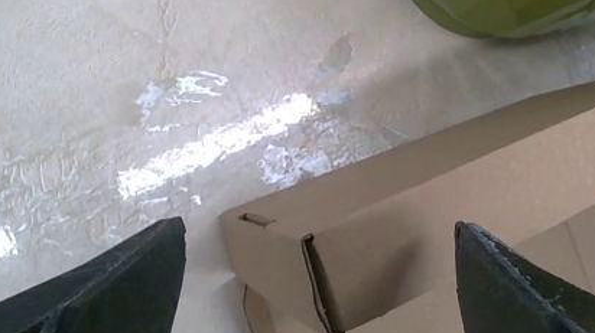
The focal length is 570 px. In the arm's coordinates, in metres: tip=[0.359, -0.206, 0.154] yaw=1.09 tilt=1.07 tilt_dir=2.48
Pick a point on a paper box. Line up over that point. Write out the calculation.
Paper box: pixel (344, 257)
Where the gripper would land: (301, 233)
Offset right in the picture: about 0.010 m
Offset up in the picture: about -0.007 m
Picture right, in the arm's axes = (cos(yaw), sin(yaw)) = (cos(1.09), sin(1.09)) = (0.462, 0.887)
Picture up, in the arm's axes = (-sin(yaw), cos(yaw)) = (-0.887, 0.462)
Move = offset right * picture right + offset up * picture up = 0.010 * (0.462, 0.887) + (-0.007) * (-0.887, 0.462) = (0.011, 0.006) m
New position = tip + move = (0.359, -0.206) + (0.011, 0.006) = (0.370, -0.200) m
Length of the move = sqrt(0.011^2 + 0.006^2) = 0.013 m
Lined up before the move (within 0.02 m)? 0.013 < 0.02, so yes
